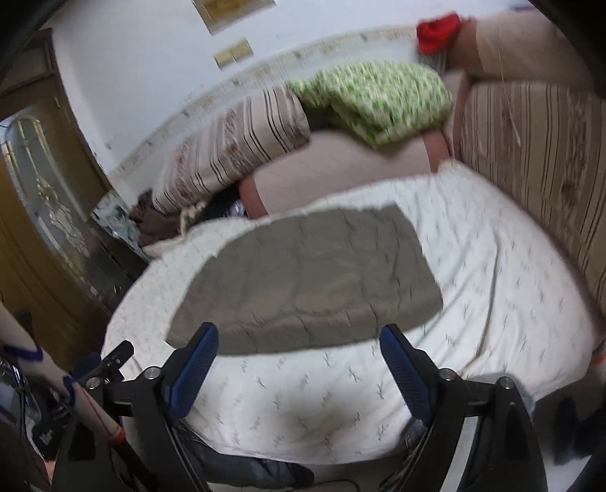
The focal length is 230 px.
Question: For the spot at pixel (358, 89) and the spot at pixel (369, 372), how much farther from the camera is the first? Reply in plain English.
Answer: By about 23.7 centimeters.

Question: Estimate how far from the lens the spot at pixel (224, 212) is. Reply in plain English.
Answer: 95.0 centimeters or so.

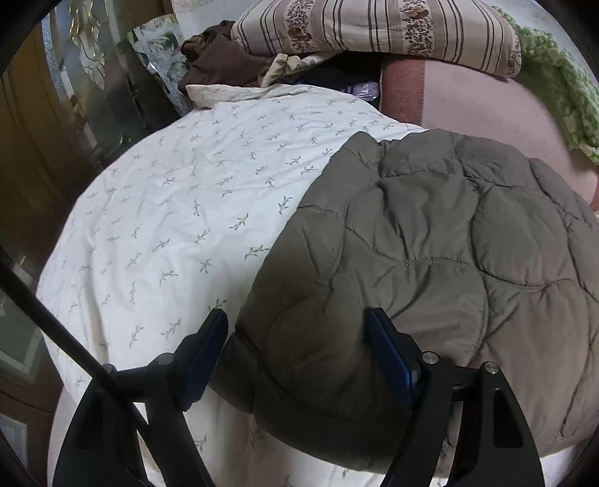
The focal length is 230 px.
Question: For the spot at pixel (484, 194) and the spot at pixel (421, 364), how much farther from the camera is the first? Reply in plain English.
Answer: By about 5.9 centimeters.

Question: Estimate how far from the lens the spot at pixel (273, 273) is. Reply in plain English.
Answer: 12.7 centimeters or so.

